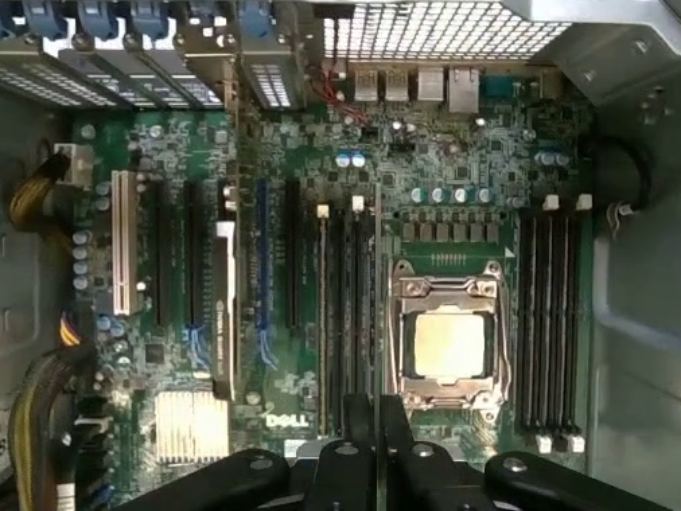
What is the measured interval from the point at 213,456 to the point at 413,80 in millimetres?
258

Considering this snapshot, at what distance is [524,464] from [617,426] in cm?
24.6

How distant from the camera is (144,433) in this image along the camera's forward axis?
0.332 m

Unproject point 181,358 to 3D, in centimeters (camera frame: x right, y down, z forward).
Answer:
(-10.0, 6.4, 33.0)

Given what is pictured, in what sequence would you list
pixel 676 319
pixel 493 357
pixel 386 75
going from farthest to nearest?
1. pixel 493 357
2. pixel 386 75
3. pixel 676 319

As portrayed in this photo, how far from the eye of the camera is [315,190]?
0.325 metres

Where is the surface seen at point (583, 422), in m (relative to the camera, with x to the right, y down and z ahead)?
(0.154, 0.106, 0.337)

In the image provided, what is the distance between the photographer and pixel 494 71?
303 mm

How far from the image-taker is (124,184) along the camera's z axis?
30.7 cm

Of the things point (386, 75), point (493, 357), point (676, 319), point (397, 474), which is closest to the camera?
point (397, 474)

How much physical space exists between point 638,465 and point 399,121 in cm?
23.1

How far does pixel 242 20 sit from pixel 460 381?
24.0 centimetres

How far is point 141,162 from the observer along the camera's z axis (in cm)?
31.9

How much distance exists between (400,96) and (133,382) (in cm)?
23.8

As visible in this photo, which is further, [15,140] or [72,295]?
[72,295]

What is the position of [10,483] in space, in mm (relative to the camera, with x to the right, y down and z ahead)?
(-175, 121, 277)

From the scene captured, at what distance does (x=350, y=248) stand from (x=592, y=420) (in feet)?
0.611

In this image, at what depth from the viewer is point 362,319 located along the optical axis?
32.8 centimetres

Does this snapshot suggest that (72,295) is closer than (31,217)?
No

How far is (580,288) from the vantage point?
332mm

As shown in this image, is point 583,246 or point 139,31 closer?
point 139,31

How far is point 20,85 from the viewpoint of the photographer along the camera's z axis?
10.06 inches

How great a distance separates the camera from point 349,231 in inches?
12.69
